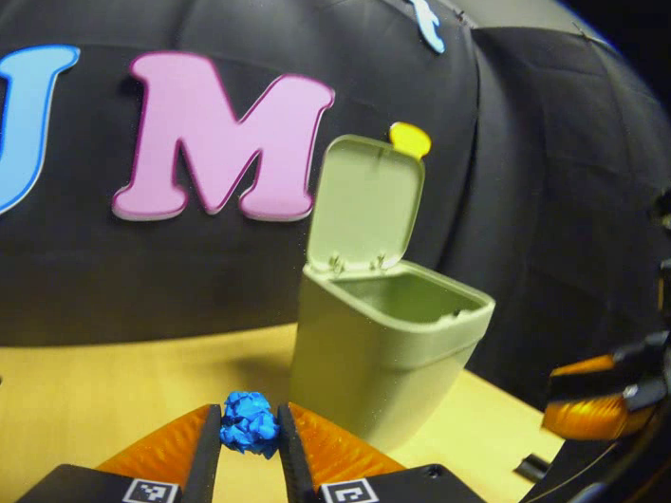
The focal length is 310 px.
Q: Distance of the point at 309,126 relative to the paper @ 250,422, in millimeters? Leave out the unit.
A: 524
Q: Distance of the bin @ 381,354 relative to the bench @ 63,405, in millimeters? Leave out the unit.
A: 484
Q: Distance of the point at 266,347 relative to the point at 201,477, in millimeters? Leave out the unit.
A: 581
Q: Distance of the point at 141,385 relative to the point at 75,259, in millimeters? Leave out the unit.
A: 271
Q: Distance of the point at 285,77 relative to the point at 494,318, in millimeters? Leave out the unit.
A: 1062
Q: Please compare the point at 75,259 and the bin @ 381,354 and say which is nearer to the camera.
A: bin @ 381,354
